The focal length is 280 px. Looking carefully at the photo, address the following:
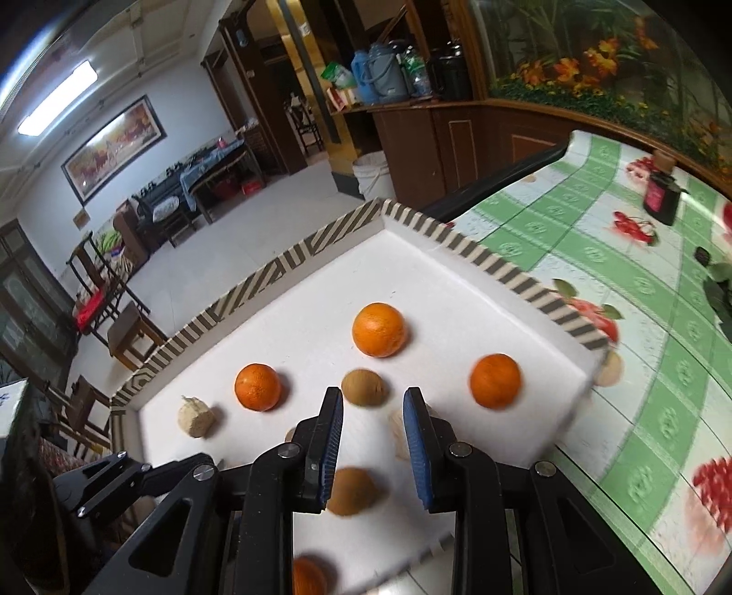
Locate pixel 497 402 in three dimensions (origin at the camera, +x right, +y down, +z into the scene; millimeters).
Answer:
(68, 40, 134)

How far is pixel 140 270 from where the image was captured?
3.062m

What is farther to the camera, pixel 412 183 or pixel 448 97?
pixel 412 183

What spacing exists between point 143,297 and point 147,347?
3.557 ft

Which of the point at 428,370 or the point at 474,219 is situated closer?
the point at 428,370

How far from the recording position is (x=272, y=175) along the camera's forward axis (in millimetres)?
3384

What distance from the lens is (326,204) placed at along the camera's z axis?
7.154 feet

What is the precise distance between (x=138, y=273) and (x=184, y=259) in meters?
1.315

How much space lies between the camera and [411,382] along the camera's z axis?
6.68 inches

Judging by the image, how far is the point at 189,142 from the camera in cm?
310.6

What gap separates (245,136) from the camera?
3004 mm

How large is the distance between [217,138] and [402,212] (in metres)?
4.971

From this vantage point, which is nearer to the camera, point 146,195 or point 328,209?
point 328,209

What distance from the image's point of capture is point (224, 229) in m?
2.640

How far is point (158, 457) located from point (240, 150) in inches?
149.36

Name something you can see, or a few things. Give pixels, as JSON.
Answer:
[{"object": "orange", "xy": [309, 576]}]

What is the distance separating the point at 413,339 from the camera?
18.8 centimetres

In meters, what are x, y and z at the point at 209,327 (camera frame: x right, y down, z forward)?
(-0.136, 0.002, 0.214)
